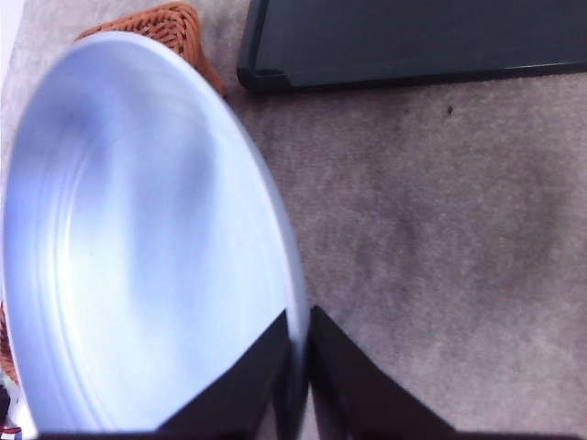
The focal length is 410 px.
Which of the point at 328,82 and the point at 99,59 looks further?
the point at 328,82

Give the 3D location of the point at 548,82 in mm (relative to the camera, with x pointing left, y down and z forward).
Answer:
(-111, -61, 186)

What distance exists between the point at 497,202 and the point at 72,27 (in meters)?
0.578

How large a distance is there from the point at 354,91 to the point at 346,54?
0.025 meters

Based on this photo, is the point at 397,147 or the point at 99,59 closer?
the point at 99,59

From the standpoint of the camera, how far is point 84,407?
0.191 metres

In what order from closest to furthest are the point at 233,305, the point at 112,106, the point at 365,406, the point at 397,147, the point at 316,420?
the point at 365,406, the point at 316,420, the point at 233,305, the point at 112,106, the point at 397,147

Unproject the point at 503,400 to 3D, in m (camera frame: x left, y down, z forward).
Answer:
(-0.085, 0.076, 0.176)

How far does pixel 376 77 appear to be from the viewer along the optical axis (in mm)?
235

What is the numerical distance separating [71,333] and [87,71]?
12.6 centimetres

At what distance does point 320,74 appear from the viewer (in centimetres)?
26.2

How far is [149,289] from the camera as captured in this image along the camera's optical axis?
0.184 m

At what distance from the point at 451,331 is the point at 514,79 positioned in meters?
0.121

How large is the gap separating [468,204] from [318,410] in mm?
137

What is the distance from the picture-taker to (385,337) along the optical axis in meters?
0.212

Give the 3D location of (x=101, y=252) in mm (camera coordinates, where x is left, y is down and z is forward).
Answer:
(97, 16, 203)

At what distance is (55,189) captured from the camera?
0.672 feet

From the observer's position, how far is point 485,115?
20.1 cm

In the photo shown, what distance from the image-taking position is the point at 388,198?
224mm

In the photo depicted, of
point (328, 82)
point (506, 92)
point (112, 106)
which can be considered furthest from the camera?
point (328, 82)

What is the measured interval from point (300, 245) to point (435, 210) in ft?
0.280

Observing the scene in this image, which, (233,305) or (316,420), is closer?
(316,420)

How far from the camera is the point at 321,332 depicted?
0.104m
